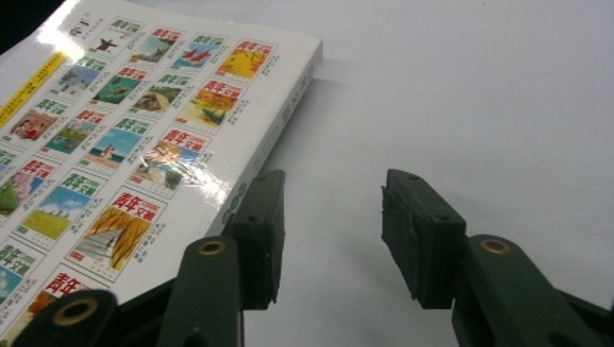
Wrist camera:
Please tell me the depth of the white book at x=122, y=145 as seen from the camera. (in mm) approximately 158mm
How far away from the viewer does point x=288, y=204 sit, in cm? approximately 15.5cm
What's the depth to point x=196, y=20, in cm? approximately 20.1cm
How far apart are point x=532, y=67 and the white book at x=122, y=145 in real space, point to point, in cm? approximately 21.9cm
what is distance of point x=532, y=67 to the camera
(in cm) approximately 16.8cm
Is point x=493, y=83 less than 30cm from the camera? yes
